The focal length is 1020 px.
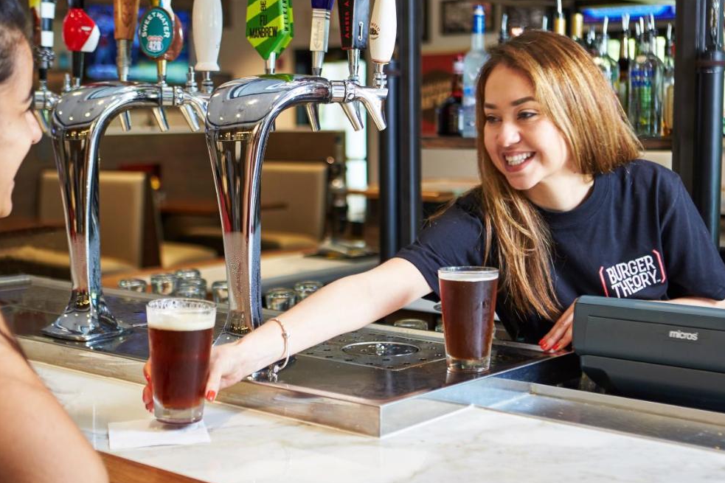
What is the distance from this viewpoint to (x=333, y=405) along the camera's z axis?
1149 millimetres

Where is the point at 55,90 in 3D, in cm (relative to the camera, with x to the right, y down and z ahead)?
(-223, -110, 750)

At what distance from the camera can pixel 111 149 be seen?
5558 millimetres

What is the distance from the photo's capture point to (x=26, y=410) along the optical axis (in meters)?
0.83

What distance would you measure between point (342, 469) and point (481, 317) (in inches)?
13.3

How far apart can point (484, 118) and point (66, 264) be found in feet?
8.04

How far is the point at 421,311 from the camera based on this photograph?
2350 millimetres

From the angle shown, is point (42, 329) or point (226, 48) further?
point (226, 48)

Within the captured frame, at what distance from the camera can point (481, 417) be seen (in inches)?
46.8

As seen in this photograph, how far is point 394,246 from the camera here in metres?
2.50

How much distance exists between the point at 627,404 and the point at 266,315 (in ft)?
2.07

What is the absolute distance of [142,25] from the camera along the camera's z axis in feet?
5.06

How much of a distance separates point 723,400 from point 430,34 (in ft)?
28.6

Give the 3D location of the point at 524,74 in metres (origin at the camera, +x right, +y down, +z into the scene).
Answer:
(0.27, -0.28, 1.70)

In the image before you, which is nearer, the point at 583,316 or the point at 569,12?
the point at 583,316

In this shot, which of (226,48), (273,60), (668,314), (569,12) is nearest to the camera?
(668,314)

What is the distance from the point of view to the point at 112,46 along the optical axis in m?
9.30

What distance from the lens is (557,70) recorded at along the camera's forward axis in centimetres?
171

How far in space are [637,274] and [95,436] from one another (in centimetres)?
99

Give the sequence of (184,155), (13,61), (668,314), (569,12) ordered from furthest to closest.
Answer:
1. (184,155)
2. (569,12)
3. (668,314)
4. (13,61)

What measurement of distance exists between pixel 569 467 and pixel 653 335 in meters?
0.27

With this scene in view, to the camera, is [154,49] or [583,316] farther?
[154,49]

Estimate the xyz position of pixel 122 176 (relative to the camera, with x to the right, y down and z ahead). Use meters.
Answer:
(-1.18, -0.32, 5.08)
